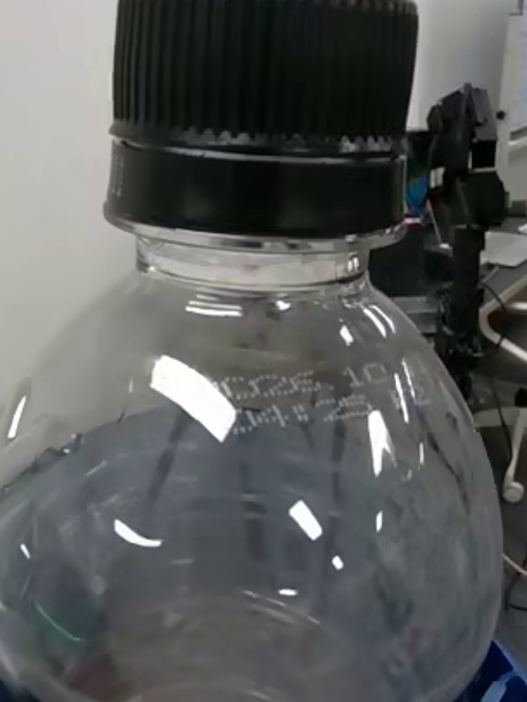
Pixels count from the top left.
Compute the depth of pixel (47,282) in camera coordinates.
It's 65.7 in away.
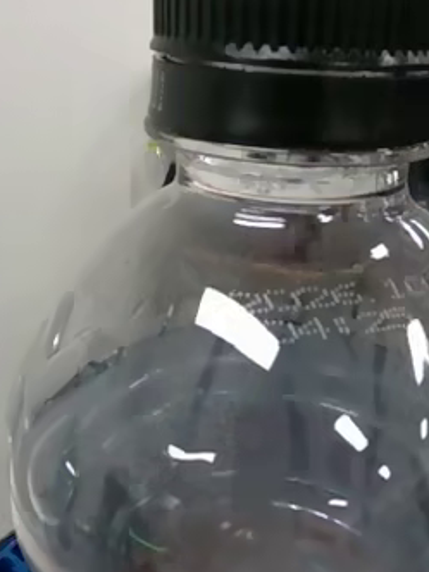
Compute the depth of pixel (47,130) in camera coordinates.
It's 61.9 in away.
